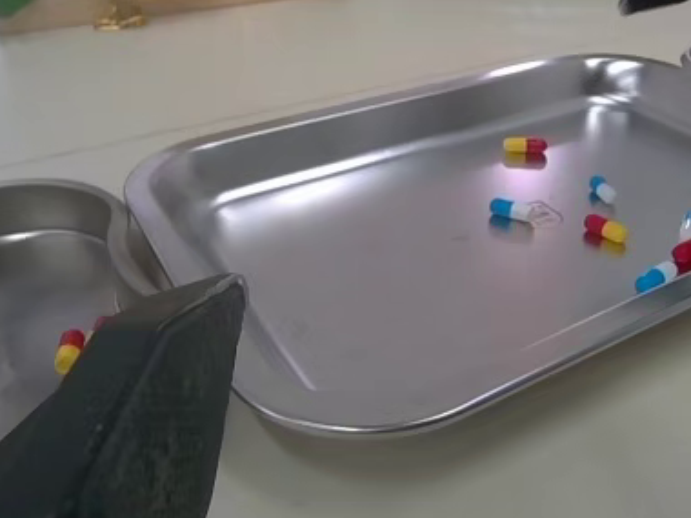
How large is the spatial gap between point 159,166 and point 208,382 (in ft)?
0.788

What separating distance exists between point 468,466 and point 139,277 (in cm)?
12.4

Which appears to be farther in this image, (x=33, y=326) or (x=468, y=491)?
(x=33, y=326)

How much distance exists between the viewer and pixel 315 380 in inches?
8.62

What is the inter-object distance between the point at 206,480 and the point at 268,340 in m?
0.150

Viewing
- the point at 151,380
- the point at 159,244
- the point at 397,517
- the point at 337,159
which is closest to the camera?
the point at 151,380

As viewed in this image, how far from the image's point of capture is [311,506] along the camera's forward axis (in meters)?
0.181

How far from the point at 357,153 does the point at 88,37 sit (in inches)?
13.74

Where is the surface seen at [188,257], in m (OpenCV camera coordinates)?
(-0.052, -0.001, 0.251)

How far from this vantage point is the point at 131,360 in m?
0.073

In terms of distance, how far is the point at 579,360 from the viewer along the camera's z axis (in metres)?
0.195

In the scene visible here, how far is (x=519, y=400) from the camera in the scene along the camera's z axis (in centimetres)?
20.4

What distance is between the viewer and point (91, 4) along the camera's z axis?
0.627 m

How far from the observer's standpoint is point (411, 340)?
23.2 centimetres

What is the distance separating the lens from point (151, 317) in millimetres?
81

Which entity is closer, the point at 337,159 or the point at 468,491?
the point at 468,491

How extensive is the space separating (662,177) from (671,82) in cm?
8.8

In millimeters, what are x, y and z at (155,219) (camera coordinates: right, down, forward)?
(-69, -15, 275)

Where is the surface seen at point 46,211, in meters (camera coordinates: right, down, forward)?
(-0.118, -0.019, 0.302)

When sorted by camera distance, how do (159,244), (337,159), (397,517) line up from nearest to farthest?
(397,517) < (159,244) < (337,159)

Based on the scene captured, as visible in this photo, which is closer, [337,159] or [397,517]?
[397,517]

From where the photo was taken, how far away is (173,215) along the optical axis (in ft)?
1.006

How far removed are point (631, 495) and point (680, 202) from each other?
0.542 feet
